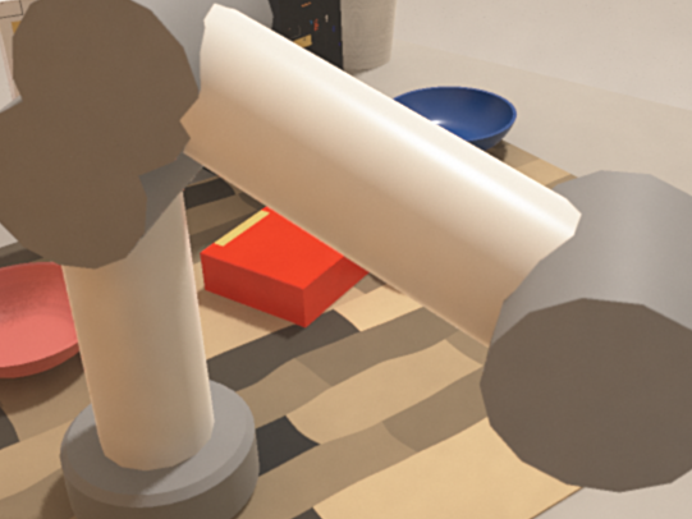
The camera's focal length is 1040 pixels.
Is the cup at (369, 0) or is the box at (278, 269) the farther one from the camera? The cup.
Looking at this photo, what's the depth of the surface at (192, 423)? 49.9 centimetres.
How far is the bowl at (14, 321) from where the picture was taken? 66.5 centimetres.
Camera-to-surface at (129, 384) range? 47.2 centimetres.
